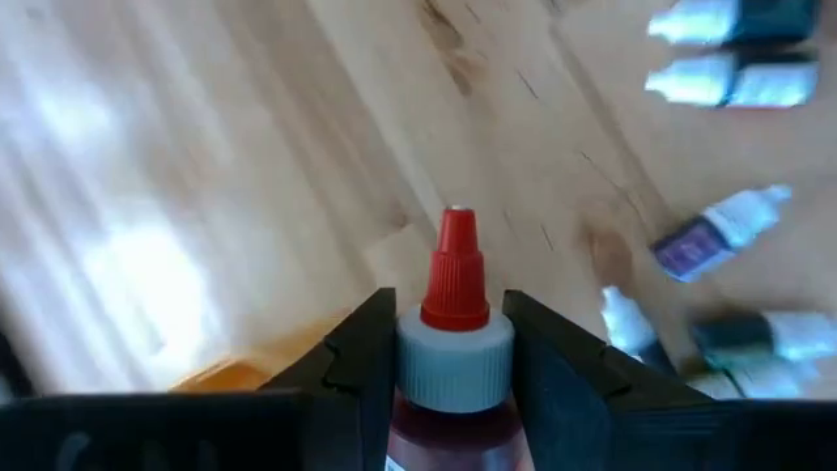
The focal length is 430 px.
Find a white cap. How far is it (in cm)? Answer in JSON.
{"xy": [693, 83], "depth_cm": 15.0}
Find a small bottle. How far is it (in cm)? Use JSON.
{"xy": [722, 230], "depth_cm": 14.9}
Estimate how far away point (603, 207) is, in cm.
17.6
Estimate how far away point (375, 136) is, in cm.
20.6
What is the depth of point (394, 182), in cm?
20.7
